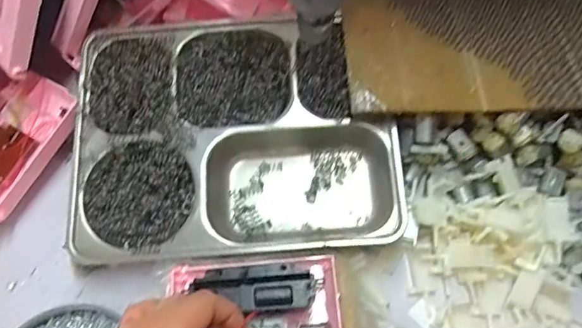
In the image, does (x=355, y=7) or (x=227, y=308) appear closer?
(x=227, y=308)

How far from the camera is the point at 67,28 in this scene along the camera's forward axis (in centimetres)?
43.3

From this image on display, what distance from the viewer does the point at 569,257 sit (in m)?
0.387

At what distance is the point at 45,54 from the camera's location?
44.0 cm

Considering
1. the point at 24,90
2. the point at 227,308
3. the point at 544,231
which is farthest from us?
the point at 24,90

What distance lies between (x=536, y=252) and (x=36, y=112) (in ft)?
1.529

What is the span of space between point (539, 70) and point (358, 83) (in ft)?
0.520

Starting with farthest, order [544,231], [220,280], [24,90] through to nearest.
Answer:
1. [24,90]
2. [544,231]
3. [220,280]

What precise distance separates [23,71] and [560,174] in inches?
19.10

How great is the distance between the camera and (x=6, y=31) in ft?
1.283

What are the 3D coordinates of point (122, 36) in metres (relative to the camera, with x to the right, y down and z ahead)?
(-0.159, -0.120, 0.441)

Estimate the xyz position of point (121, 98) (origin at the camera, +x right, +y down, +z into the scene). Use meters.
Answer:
(-0.148, -0.057, 0.405)

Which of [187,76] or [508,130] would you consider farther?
[187,76]

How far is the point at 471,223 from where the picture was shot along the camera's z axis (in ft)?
1.242

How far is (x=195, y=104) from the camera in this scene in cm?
41.7

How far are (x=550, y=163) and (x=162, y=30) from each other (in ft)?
1.260

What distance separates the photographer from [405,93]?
38.6 cm

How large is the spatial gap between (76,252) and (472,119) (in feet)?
1.166

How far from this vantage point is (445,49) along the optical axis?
0.409 m

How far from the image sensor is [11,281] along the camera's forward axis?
0.407 meters

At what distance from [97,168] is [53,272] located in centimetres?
10.3

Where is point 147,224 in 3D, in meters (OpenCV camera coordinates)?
(-0.121, 0.051, 0.388)

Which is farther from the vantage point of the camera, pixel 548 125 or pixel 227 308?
pixel 548 125
